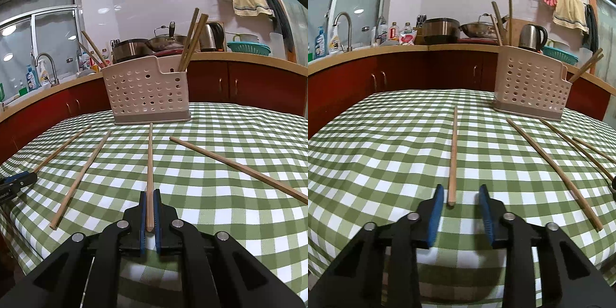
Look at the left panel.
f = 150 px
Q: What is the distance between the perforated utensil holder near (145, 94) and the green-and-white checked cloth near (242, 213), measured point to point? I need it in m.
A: Around 0.267 metres.
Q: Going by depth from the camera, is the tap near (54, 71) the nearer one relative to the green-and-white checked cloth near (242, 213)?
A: No.
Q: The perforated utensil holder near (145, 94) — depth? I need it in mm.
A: Around 283 millimetres.
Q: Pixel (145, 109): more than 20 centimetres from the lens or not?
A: Yes.
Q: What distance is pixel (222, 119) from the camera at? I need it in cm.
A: Around 28.9 centimetres.
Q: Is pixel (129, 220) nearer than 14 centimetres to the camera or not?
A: Yes.
